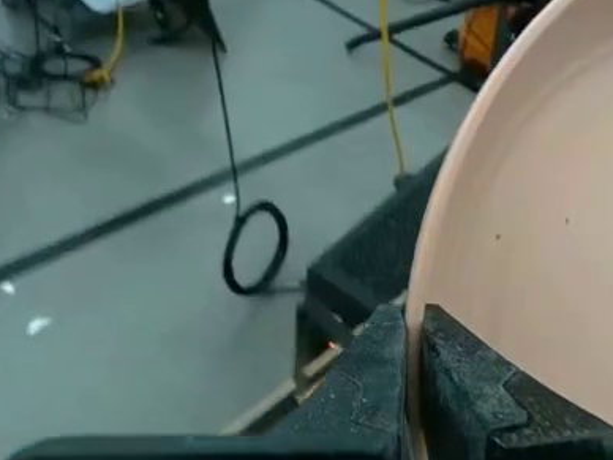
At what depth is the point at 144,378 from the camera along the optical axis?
4.475 feet

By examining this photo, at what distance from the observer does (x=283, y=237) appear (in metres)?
1.578

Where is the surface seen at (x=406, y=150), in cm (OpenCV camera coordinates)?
(42.6, -33.4, 213.9)

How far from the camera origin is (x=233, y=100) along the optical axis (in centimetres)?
230.1

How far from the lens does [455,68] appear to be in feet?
8.730

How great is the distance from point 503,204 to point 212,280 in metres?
1.523

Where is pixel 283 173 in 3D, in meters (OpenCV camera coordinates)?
(-0.081, -0.216, 1.981)

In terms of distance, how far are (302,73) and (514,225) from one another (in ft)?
8.206

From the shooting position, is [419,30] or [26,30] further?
[419,30]

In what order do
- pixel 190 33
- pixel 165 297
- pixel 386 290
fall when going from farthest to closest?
pixel 190 33
pixel 165 297
pixel 386 290

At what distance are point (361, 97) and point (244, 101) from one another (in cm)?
53.9

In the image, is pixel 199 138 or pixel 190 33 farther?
pixel 190 33

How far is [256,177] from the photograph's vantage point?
1.947 meters

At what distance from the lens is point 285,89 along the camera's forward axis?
240.2cm

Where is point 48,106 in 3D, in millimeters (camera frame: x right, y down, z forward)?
(-1010, -485, 2157)

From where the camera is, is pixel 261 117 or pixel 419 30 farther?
pixel 419 30

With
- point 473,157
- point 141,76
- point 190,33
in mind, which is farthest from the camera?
point 190,33

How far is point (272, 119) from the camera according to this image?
2.221 metres

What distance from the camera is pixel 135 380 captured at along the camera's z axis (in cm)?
136.0

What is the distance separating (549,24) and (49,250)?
1.751 m

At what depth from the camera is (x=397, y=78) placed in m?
2.558

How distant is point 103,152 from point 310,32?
1378 millimetres

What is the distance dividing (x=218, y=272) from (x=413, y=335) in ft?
5.128
